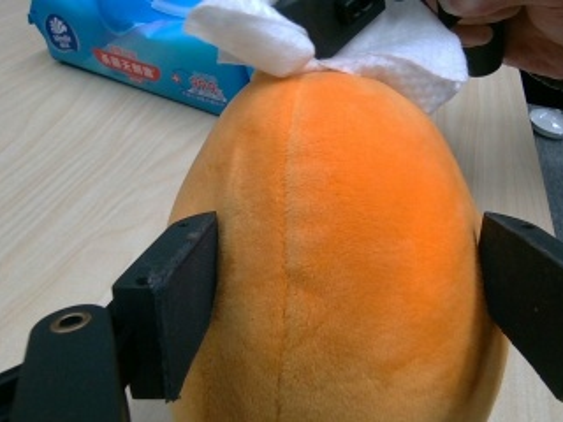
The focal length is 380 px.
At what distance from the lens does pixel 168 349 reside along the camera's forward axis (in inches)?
2.65

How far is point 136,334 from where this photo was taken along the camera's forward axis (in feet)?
0.219

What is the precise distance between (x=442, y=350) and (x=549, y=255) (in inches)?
1.14

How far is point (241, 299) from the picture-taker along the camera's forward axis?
8.3 centimetres

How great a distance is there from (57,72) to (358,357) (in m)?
0.353

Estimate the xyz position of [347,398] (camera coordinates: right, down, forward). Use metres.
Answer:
(0.013, 0.037, 0.073)

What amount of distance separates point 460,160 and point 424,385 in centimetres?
22.6

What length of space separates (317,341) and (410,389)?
2.1 cm

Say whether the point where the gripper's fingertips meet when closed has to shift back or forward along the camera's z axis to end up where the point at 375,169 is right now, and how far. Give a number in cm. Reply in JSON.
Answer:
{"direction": "back", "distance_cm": 2.8}

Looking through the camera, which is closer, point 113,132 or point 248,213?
point 248,213

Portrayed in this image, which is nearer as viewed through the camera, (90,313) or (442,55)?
(90,313)

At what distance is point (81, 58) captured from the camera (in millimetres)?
313

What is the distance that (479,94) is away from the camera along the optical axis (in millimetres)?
330

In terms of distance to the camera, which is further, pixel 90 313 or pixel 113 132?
pixel 113 132

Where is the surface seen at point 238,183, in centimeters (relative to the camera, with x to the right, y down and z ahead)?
(-1.0, -0.6, 9.1)

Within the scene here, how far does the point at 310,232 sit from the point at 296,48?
0.193 feet

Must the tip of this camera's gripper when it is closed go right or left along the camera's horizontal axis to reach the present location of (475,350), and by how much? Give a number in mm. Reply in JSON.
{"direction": "right", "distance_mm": 25}

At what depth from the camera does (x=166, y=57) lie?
0.271 meters

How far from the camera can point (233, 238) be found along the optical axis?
0.088 metres

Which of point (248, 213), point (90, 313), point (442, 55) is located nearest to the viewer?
point (90, 313)

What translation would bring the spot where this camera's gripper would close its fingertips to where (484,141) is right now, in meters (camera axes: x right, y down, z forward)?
(0.138, -0.061, 0.170)

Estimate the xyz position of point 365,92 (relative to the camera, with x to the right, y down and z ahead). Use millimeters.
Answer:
(21, -30, 95)

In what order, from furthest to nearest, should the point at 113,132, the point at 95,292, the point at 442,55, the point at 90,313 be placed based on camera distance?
the point at 113,132
the point at 95,292
the point at 442,55
the point at 90,313

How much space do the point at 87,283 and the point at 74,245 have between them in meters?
0.028

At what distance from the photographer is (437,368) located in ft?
0.252

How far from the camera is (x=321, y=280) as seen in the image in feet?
0.257

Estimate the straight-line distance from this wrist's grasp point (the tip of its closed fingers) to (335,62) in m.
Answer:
0.058
